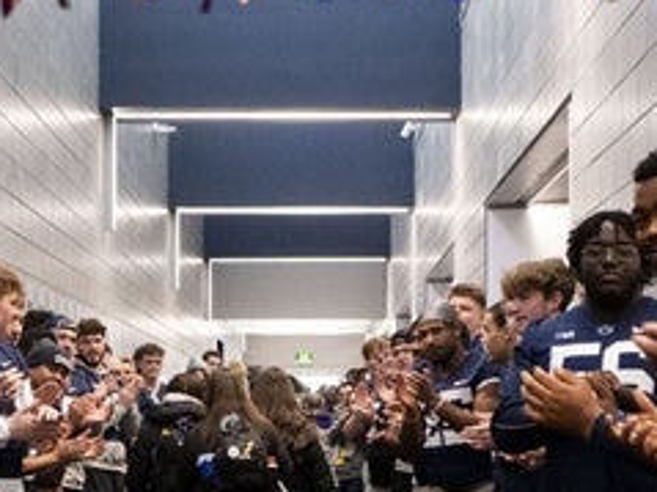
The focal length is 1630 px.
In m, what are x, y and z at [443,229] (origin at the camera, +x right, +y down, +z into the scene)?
(1.17, -0.16, 16.75)

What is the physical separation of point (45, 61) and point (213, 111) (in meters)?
2.56

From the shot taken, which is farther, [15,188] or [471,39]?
[471,39]

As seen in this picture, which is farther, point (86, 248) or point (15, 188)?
point (86, 248)

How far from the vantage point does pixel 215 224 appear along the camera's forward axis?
25.7 metres

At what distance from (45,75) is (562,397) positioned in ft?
29.7

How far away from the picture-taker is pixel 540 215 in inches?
511

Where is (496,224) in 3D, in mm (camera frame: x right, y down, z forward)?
(1317, -170, 13001)

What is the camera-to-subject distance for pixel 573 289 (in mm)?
5062

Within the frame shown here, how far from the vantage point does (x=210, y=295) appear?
29444 millimetres

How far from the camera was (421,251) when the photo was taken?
20.0 m

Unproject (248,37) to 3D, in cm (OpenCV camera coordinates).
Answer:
(-69, -179, 1402)

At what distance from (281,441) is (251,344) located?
26638mm

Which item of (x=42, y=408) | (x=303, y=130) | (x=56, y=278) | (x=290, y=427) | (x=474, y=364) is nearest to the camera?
(x=42, y=408)

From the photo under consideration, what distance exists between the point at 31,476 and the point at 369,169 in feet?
45.6

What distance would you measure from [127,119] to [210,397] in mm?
9173

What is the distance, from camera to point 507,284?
516 cm

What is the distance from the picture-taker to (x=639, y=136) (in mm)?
6673

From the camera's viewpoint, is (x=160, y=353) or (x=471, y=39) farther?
(x=471, y=39)

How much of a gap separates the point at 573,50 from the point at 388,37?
19.2ft

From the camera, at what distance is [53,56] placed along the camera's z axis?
40.2ft

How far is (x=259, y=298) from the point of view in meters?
30.5

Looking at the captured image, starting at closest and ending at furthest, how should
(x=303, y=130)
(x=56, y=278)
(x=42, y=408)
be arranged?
(x=42, y=408) < (x=56, y=278) < (x=303, y=130)
